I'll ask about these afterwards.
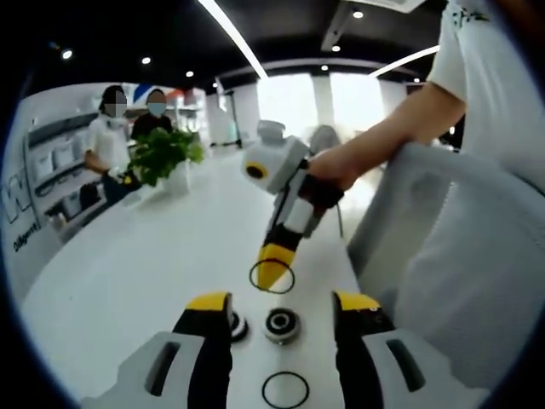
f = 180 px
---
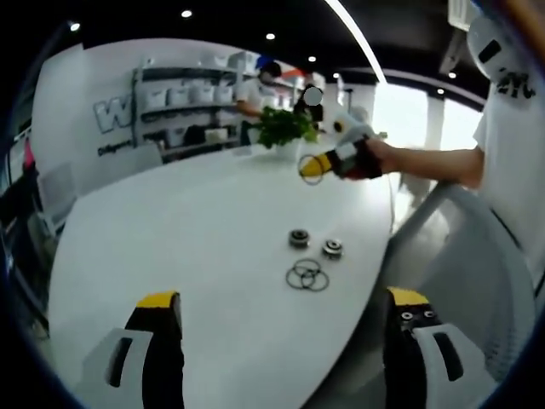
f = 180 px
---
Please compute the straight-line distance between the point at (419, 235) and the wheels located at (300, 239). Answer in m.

Close to 0.24 metres.

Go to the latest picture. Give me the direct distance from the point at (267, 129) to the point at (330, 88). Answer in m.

About 4.91 metres.

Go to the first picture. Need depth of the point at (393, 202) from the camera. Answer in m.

0.22 metres or so.

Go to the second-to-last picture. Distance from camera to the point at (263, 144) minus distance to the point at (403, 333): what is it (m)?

By about 0.16 metres.

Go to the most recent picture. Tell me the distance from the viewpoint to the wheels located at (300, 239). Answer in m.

Somewhere near 0.33 metres.

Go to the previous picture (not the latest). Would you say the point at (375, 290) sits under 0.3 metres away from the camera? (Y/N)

Y

